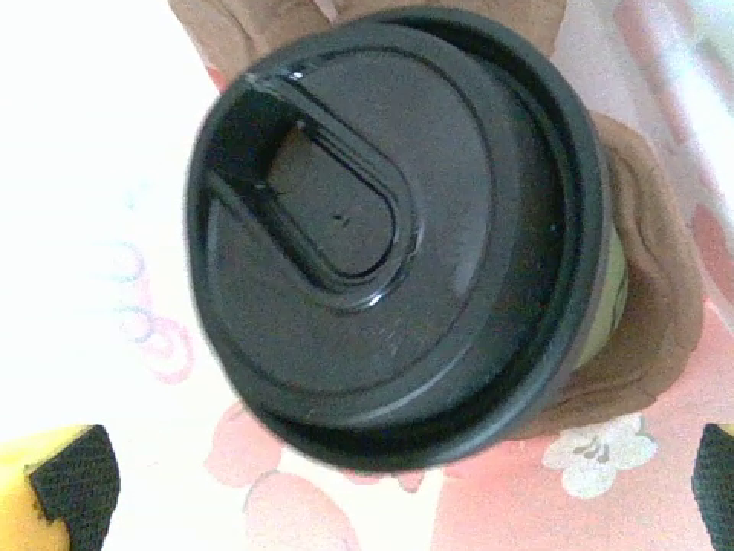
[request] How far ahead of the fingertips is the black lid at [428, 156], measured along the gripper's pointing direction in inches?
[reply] 1.2
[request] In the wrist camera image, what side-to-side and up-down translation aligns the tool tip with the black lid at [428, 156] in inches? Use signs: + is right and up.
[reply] (+0.1, +1.5)
